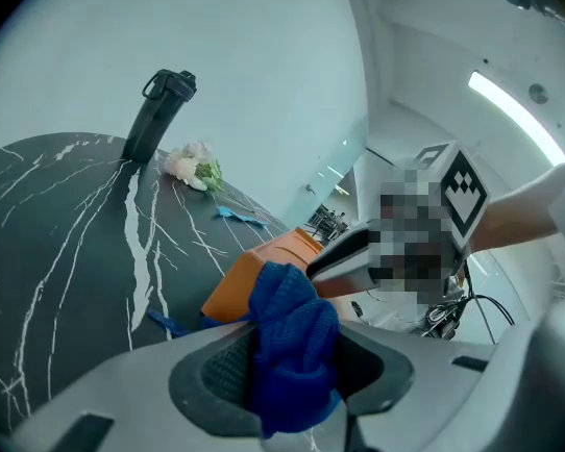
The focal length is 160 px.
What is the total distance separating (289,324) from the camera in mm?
85

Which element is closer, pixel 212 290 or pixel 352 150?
pixel 212 290

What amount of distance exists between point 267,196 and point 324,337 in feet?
5.55

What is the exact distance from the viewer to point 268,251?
156mm

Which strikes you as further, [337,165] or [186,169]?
[337,165]

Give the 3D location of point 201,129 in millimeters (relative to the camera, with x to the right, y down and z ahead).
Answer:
(-513, -621, 876)

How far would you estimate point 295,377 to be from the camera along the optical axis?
6.7 cm

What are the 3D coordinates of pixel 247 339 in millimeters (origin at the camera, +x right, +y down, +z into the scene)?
(-21, 67, 79)

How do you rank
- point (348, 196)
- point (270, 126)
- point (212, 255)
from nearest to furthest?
point (212, 255) < point (270, 126) < point (348, 196)

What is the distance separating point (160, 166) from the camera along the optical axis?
0.33 m

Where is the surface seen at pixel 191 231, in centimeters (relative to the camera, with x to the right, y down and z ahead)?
(-13.7, 0.7, 22.0)

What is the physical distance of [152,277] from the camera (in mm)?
120

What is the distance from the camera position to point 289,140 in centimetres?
141.1

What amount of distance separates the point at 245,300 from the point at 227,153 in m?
1.24

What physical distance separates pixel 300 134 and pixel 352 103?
0.90m

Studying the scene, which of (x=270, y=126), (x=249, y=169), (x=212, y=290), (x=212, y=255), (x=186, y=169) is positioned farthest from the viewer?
(x=249, y=169)

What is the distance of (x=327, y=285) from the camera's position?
13.6 cm

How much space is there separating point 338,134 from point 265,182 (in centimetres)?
114.9

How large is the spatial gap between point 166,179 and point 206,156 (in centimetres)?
10.7

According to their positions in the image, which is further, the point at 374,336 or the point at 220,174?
the point at 220,174

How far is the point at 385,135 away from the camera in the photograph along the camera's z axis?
217.7cm

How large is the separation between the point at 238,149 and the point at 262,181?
17.38 inches

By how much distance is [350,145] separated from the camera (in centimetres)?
211.4
